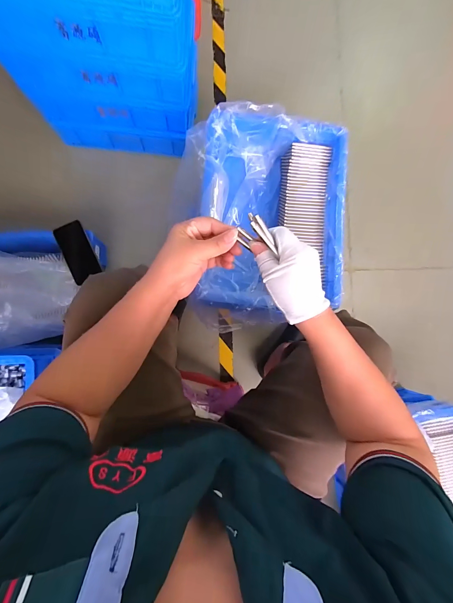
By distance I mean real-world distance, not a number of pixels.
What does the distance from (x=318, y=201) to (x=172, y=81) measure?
0.427m

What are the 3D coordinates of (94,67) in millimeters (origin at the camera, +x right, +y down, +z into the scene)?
(-291, -516, 592)

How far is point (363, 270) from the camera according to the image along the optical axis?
2.896ft

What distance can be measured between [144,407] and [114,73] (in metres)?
0.705

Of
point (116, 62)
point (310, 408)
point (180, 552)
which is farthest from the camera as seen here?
point (116, 62)

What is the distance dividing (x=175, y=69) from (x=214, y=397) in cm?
72.8

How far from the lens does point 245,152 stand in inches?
26.30

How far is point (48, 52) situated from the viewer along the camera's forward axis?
557 mm

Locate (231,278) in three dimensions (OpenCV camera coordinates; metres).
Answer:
(0.011, -0.055, 0.643)

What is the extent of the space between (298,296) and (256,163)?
0.492m

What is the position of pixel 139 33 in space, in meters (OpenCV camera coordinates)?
(-0.164, -0.505, 0.507)

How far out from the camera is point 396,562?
0.196 metres

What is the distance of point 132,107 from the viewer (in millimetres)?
684

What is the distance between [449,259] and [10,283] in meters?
1.427

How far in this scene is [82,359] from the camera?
32.8 centimetres

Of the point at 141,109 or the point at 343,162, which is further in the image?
the point at 141,109

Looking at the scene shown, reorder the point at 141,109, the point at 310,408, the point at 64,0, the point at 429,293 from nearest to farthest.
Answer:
the point at 310,408
the point at 64,0
the point at 141,109
the point at 429,293

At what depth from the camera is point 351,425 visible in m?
0.353

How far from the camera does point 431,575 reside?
195 millimetres

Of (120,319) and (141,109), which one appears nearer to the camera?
(120,319)

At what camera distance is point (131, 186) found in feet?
2.844

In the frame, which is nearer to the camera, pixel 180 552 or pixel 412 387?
pixel 180 552

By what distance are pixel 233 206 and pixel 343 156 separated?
261 millimetres
